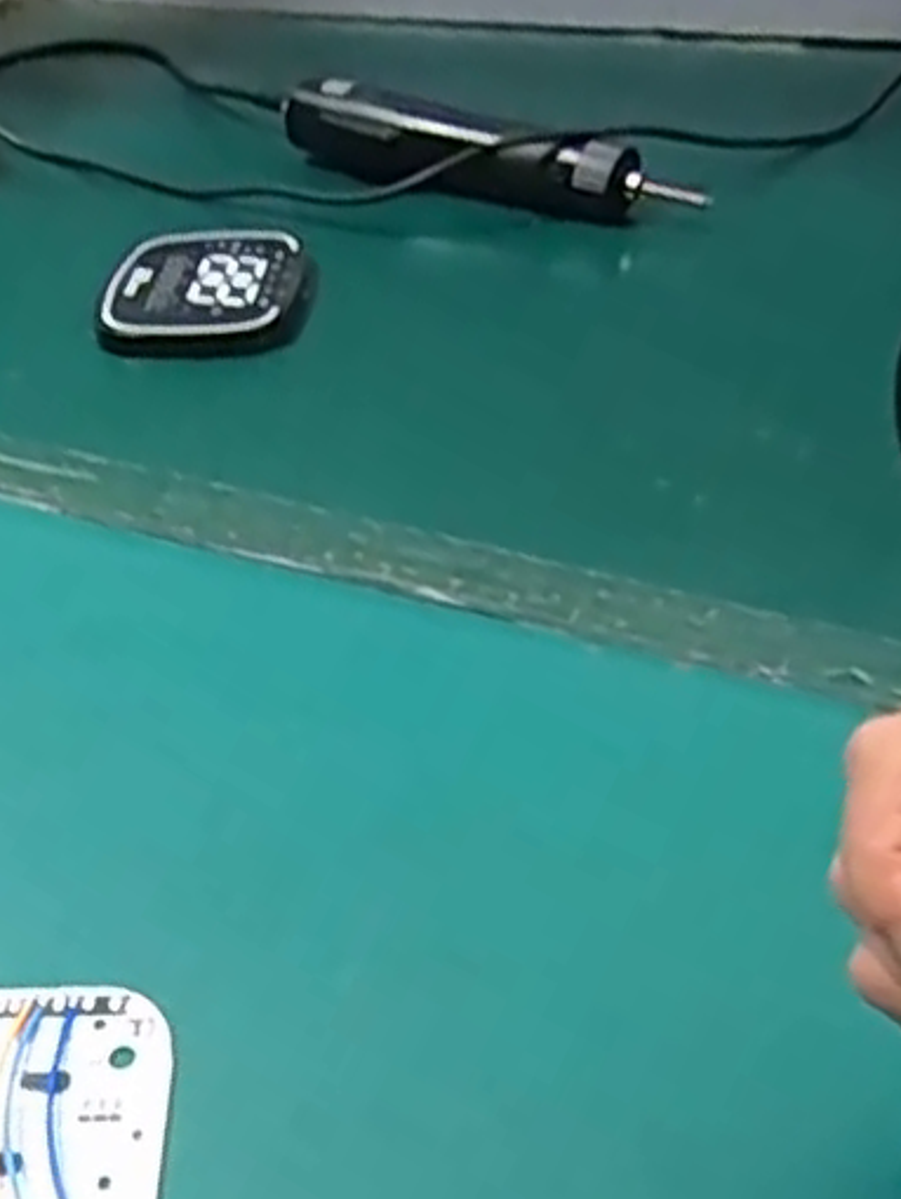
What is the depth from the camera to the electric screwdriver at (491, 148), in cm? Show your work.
Edge pixels: (280, 110), (707, 208)
Real size across the view ≈ 22.1 cm
Size in the image = √((707 - 280)² + (208 - 110)²) = 438 px
Focal length ≈ 1370 px
Depth = focal length · real size / size in the image = 1370 · 22.1 / 438 = 69.1 cm
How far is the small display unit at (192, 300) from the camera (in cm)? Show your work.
Edge pixels: (100, 296), (313, 294)
Real size across the view ≈ 9.8 cm
Size in the image = √((313 - 100)² + (296 - 294)²) = 213 px
Depth = focal length · real size / size in the image = 1370 · 9.8 / 213 = 63.0 cm
